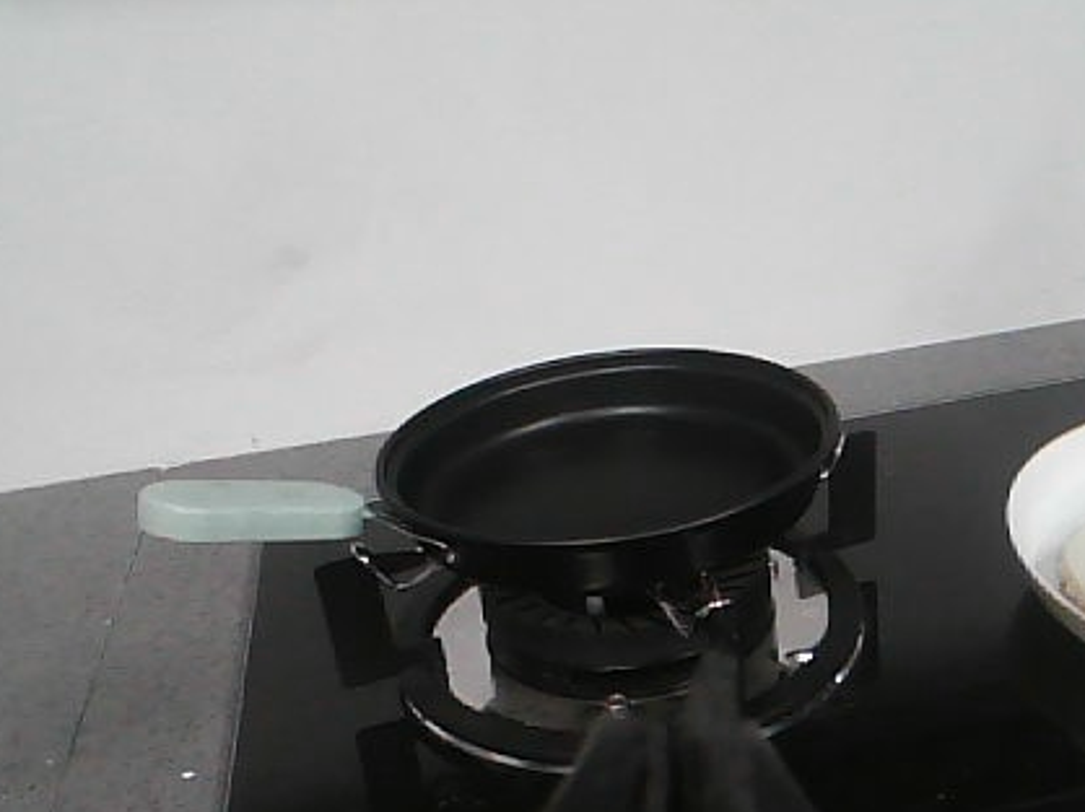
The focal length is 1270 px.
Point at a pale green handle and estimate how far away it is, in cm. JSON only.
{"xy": [177, 509], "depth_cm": 37.0}
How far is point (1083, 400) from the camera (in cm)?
68.2
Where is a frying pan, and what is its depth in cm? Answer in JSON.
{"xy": [616, 470], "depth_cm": 50.5}
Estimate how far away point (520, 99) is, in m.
0.660
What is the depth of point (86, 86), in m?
0.609
